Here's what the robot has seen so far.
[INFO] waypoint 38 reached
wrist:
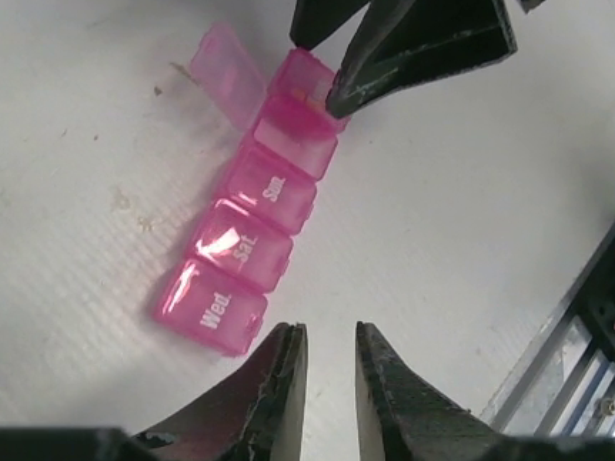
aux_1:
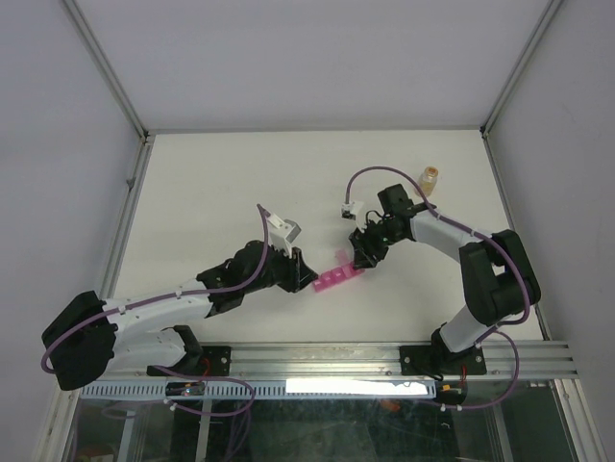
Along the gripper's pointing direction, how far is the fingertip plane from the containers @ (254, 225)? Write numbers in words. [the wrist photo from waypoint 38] Eighty-two millimetres.
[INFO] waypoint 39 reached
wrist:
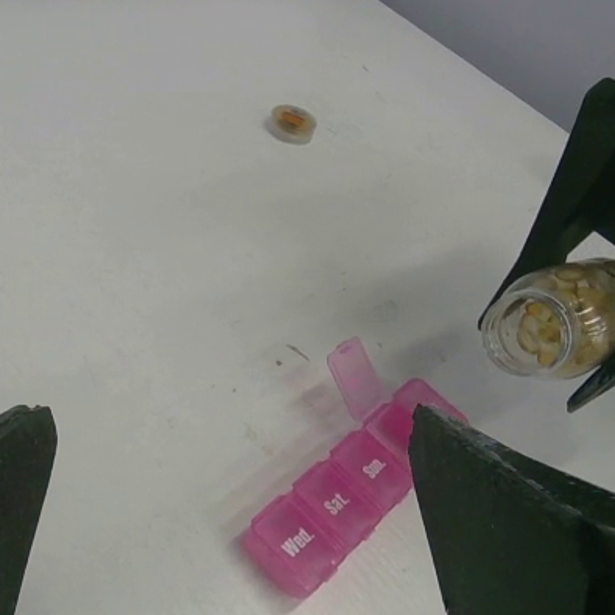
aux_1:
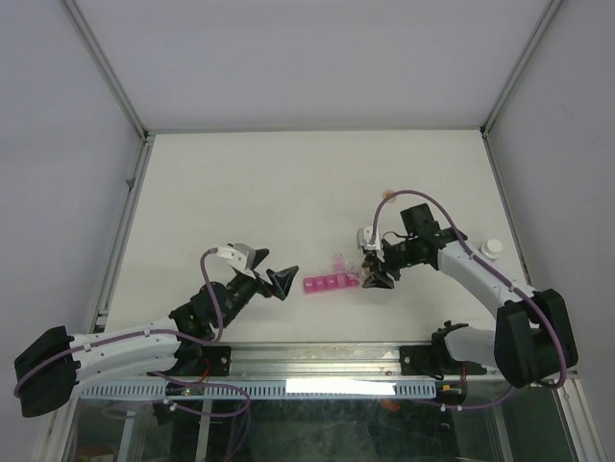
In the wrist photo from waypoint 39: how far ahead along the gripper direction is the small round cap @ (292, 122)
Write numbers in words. Three hundred eighty-seven millimetres.
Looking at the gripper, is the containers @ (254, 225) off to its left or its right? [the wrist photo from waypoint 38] Left.
